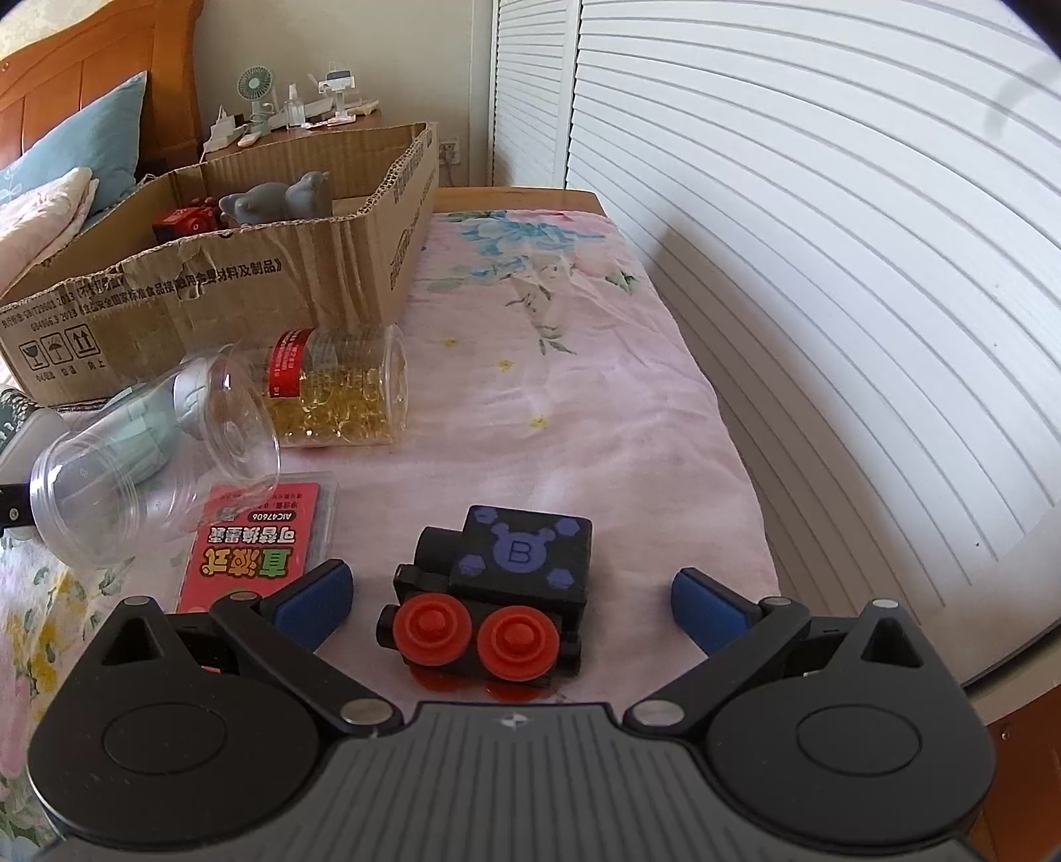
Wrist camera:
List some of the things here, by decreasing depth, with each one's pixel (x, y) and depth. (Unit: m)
1. green desk fan: [256, 82], 0.863 m
2. gray animal figurine: [310, 197], 0.268 m
3. clear plastic jar: [320, 387], 0.168 m
4. cardboard box: [115, 309], 0.165 m
5. red card packet: [262, 549], 0.145 m
6. black toy train: [502, 597], 0.122 m

